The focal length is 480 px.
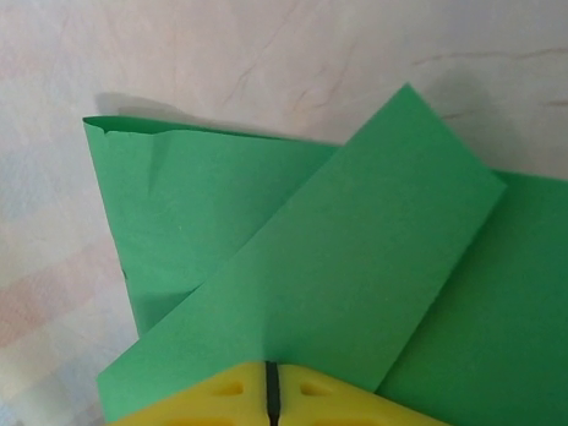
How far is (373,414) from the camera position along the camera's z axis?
2.77 inches

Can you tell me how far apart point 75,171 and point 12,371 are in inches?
6.78

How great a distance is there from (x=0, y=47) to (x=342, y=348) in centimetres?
10.6

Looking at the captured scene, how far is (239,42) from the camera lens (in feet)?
0.223

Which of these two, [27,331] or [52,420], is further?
[52,420]

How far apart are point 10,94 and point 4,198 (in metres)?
0.045

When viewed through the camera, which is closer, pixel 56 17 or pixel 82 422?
pixel 56 17

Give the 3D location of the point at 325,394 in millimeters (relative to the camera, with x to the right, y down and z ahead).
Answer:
(6, 29, 76)

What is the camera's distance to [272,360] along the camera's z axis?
9.0cm

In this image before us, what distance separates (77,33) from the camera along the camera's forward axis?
91 millimetres

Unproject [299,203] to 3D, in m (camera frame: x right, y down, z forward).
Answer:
(0.002, -0.001, 0.072)

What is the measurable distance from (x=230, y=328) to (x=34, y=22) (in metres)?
0.076

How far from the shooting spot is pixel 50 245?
0.461 feet

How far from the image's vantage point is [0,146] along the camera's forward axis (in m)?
0.136

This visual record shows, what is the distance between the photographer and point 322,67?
0.061 metres

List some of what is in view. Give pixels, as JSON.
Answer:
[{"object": "folded band", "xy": [336, 267]}]

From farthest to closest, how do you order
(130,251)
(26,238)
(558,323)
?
(26,238)
(130,251)
(558,323)

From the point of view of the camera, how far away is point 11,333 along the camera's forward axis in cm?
20.7
